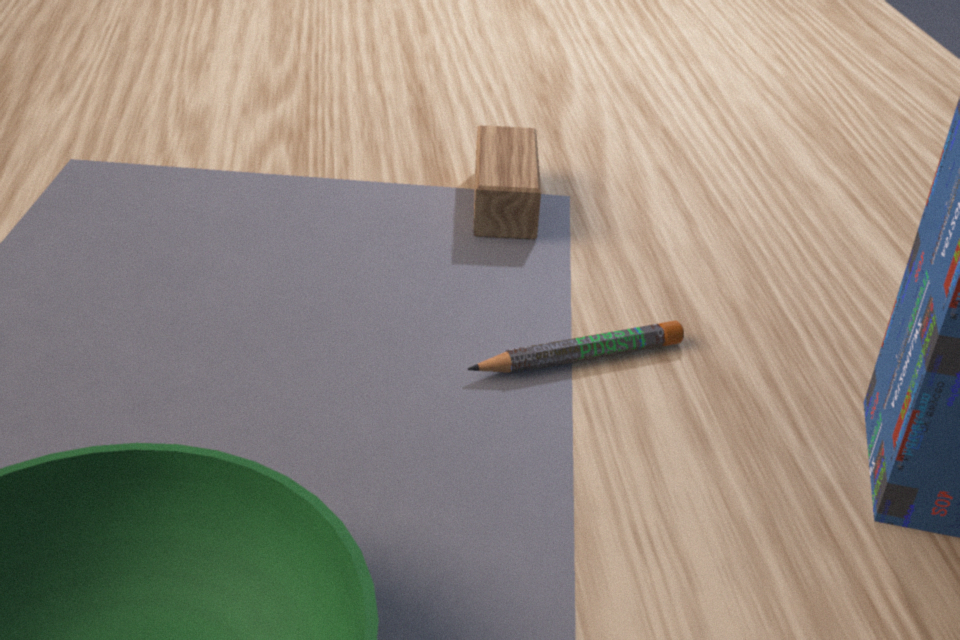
* **the pencil at (583,348) distance to camera (cm):** 42.5
* **the spot at pixel (66,444) distance to camera (cm):** 37.6
* **nearer the camera, the block at (507,183) or the spot at pixel (172,486):** spot at pixel (172,486)
* **the spot at pixel (51,539) distance from viewpoint (cm):** 31.6
* **estimated depth of the spot at pixel (346,515) (cm):** 35.5
* **the spot at pixel (471,625) depth (from camera) (cm):** 32.1
* **the spot at pixel (471,625) to the pencil at (583,348) dist (cm):** 13.7
